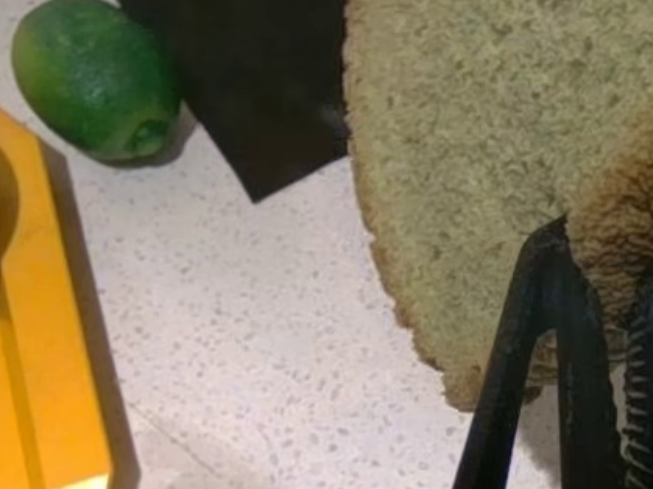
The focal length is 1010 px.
**Question:** From the camera, how far is the lime located at [91, 75]?
A. 0.87 meters
B. 0.47 meters
C. 1.62 meters
**Answer:** B

**Question:** Please report the distance between the lens and pixel [222, 80].
A. 0.53 meters
B. 0.81 meters
**Answer:** A

**Question:** Please determine how far apart pixel [222, 80] and the lime located at [91, 75] are.
A. 0.05 meters
B. 0.02 meters
C. 0.15 meters
D. 0.08 meters
**Answer:** D

